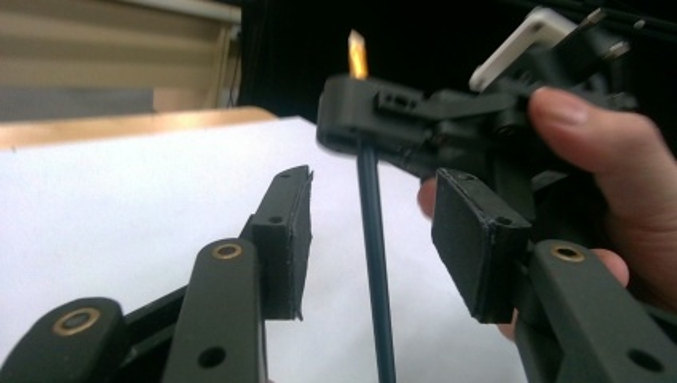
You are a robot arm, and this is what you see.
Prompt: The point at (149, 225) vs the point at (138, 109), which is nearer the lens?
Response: point at (149, 225)

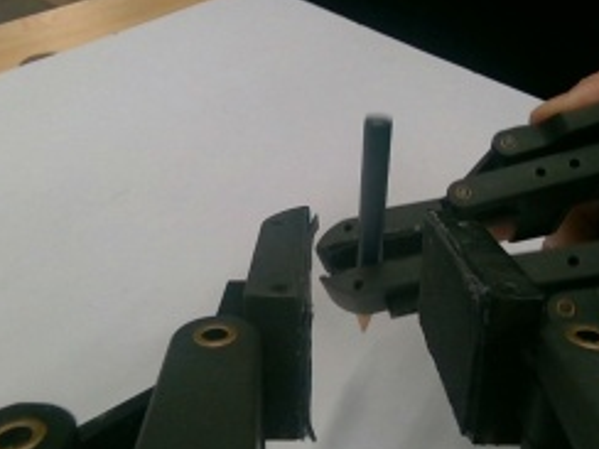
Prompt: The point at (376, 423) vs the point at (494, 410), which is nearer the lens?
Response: point at (494, 410)

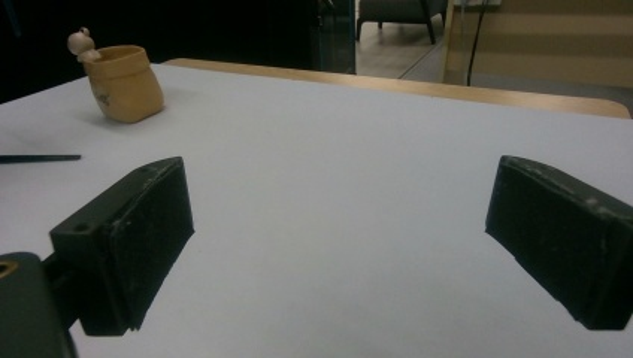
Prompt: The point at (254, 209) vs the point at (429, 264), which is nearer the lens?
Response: point at (429, 264)

